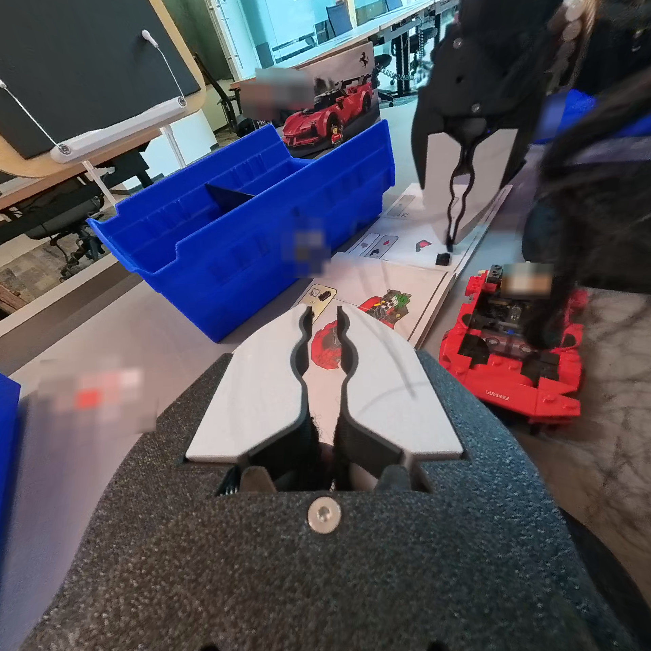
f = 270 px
Q1. What is the direct line distance between the open instruction booklet located at (x=397, y=281) and the part-built red lego car located at (x=510, y=355)? (Unit: meters) Roughly is fine. Number only.
A1. 0.12

Q2. Which is nearer to us in this shot, the part-built red lego car located at (x=510, y=355) or the open instruction booklet located at (x=397, y=281)?
A2. part-built red lego car

Q3. Measured from the camera, is the blue parts bin located at (x=246, y=218) farther than the surface at (x=403, y=231)?
A3. nope

Q4. How far does the surface at (x=7, y=244) lie from the point of view of this shot? (Unit: meters) Roughly is fine. Number only.
A4. 3.31

